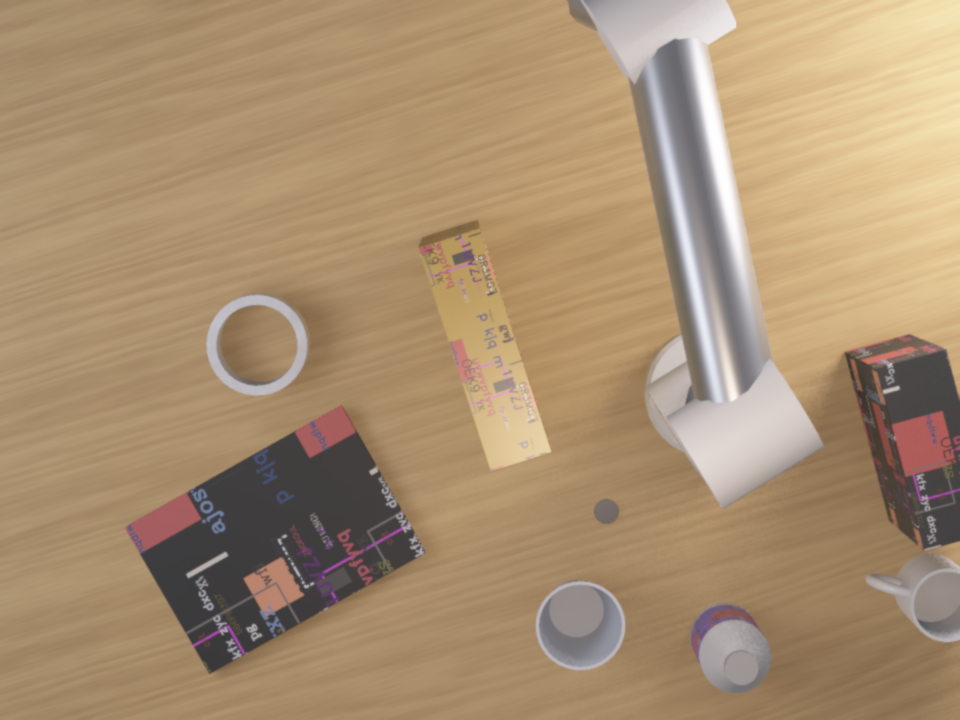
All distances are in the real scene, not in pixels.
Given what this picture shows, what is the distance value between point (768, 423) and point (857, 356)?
0.286 meters

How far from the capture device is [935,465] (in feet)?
8.339

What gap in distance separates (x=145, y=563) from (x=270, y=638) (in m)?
0.138

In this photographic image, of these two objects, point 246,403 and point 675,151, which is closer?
point 675,151

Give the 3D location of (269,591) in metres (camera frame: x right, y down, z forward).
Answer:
(-0.200, 0.220, 2.738)

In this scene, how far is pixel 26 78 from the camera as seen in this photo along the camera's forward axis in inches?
107.12

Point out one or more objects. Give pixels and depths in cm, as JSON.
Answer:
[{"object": "coin", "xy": [606, 511], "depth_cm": 275.2}, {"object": "box", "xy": [484, 346], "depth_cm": 244.8}]

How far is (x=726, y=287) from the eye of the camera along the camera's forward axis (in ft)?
7.951

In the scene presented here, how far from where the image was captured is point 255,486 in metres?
2.730

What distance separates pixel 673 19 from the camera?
241.8 centimetres

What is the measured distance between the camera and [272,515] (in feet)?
8.965

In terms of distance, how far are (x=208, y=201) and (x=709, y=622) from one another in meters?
0.616

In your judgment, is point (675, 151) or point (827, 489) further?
point (827, 489)

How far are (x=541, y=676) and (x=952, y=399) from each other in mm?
501

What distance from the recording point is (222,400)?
2744mm

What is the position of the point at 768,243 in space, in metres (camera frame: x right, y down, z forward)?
(0.274, -0.111, 2.737)

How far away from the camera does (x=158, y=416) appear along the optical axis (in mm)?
2745
